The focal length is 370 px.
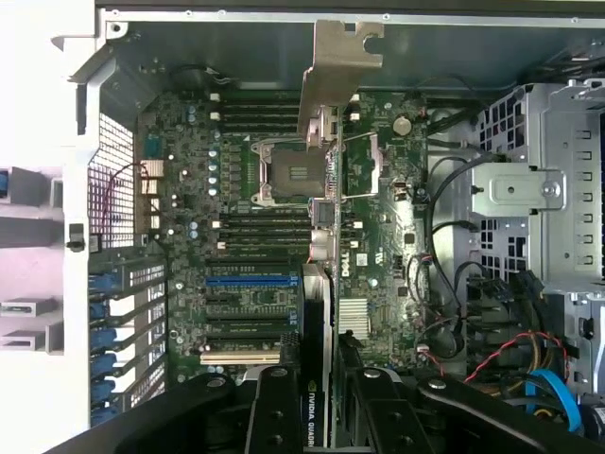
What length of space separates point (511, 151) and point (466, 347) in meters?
0.198

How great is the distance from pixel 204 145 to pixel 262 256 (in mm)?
136

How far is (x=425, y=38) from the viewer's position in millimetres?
286

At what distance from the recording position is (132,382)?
12.29 inches

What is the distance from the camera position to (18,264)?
1.351 feet

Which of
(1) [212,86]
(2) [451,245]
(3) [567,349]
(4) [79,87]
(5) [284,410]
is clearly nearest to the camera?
(5) [284,410]

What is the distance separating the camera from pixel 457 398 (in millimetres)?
92

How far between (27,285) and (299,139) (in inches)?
13.54

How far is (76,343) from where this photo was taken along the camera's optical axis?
0.250 m

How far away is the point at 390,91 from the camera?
16.07 inches

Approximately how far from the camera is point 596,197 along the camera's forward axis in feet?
1.100

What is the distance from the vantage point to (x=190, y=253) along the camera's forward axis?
1.319 ft

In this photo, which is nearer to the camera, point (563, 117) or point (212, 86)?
point (563, 117)

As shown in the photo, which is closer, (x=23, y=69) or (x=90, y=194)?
(x=90, y=194)

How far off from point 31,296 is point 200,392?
0.425m

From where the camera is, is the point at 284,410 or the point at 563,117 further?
the point at 563,117

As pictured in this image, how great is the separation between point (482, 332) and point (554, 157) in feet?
0.565

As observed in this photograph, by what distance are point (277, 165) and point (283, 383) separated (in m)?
0.323

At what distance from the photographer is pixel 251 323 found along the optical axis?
1.313ft

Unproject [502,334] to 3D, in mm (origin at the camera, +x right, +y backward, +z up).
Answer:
(182, -335, -93)

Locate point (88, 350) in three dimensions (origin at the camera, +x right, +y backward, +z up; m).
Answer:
(-0.146, -0.252, -0.081)

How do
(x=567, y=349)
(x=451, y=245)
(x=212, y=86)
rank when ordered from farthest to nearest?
1. (x=451, y=245)
2. (x=212, y=86)
3. (x=567, y=349)

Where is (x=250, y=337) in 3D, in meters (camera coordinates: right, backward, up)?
(-0.055, -0.402, -0.114)
